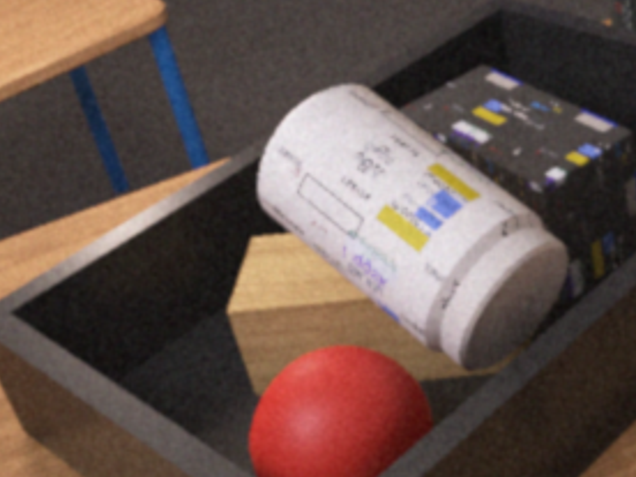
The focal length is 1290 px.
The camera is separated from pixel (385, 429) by 54 centimetres.
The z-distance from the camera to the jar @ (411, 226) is 55 centimetres.
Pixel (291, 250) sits 67 centimetres from the camera.
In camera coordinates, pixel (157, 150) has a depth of 249 centimetres.
